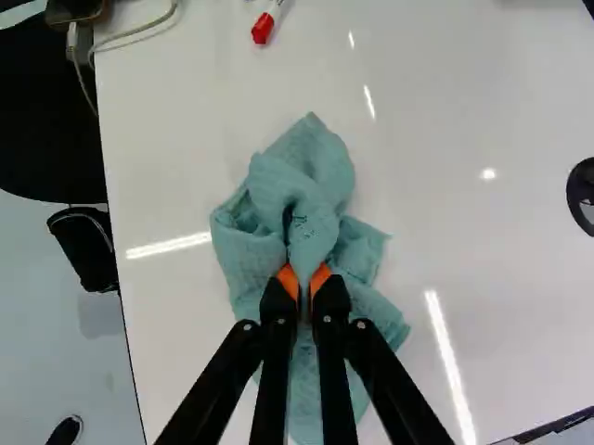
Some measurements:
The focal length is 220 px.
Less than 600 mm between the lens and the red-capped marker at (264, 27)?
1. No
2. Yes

2

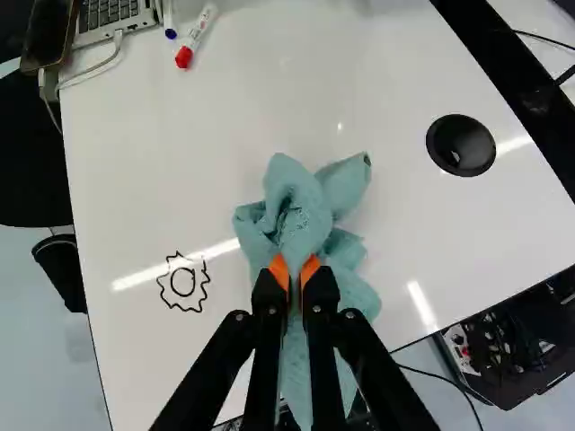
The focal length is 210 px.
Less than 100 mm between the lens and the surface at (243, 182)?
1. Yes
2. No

2

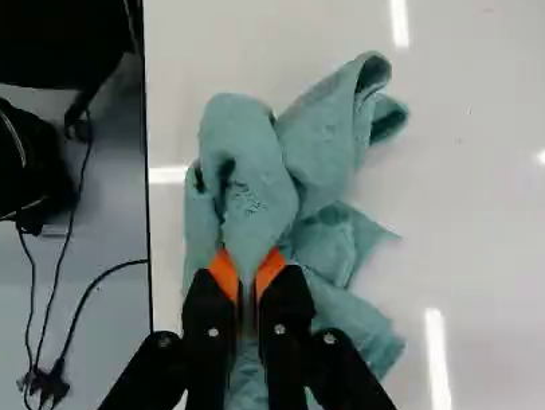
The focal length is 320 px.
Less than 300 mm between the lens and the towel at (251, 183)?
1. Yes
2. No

1

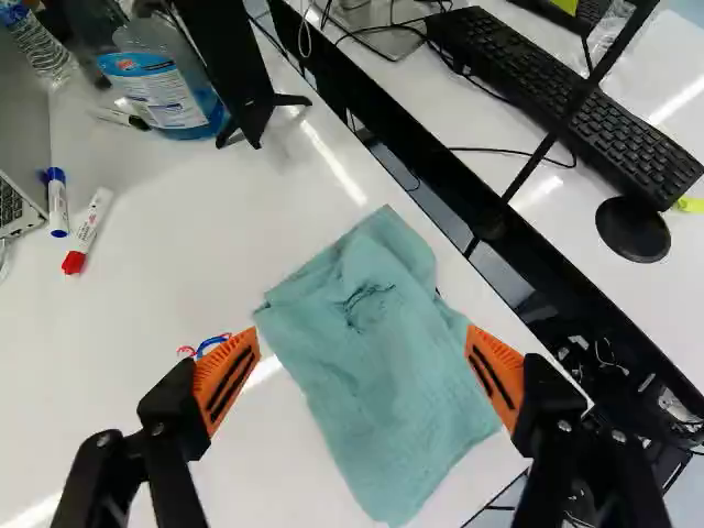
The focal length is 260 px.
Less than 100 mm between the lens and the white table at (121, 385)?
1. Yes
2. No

2

